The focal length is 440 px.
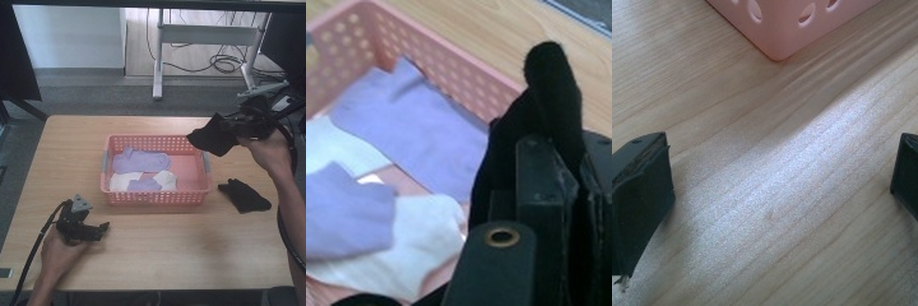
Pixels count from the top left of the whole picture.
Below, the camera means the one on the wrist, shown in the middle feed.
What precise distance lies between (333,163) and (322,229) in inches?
2.70

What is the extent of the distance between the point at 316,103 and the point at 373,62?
0.067 meters

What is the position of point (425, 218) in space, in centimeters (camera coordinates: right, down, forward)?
(-2.6, 5.4, 36.8)

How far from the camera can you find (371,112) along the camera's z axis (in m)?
0.425

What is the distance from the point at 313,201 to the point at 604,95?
0.286 m

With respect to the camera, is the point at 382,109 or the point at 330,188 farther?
the point at 382,109

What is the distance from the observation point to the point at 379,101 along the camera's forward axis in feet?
1.412

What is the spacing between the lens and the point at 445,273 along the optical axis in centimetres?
34.8

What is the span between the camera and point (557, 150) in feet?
0.310

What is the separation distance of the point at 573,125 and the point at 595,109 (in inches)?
13.53

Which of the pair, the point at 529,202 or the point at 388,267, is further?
the point at 388,267

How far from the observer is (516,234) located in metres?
0.071

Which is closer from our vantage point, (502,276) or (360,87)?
(502,276)

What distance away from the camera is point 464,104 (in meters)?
0.405

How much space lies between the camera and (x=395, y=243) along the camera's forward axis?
36.0 cm

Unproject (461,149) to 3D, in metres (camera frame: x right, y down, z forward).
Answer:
(0.003, -0.004, 0.399)

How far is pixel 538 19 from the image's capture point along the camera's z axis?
0.487 metres
